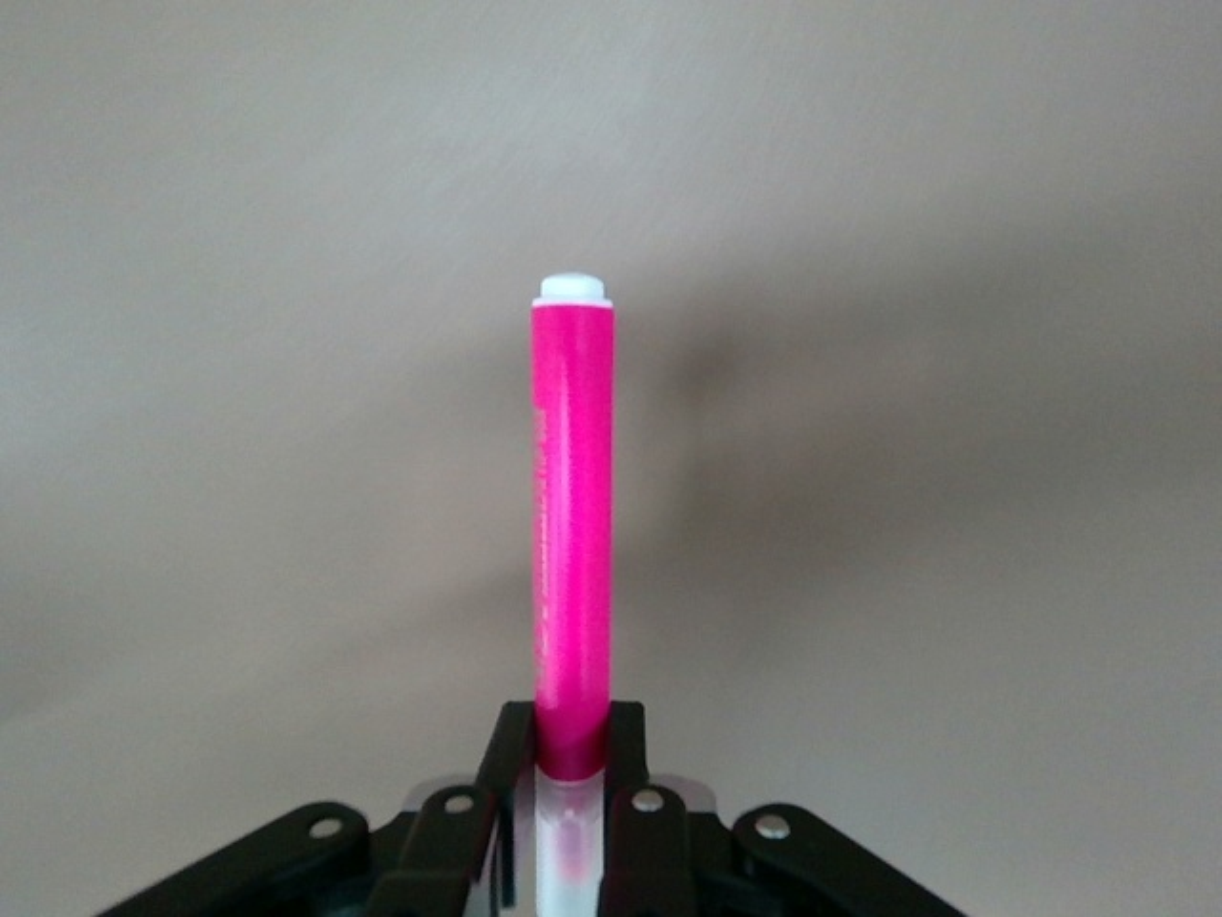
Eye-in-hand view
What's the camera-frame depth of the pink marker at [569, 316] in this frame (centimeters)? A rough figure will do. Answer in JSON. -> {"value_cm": 12}
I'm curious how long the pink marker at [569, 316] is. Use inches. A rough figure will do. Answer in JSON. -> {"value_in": 4}
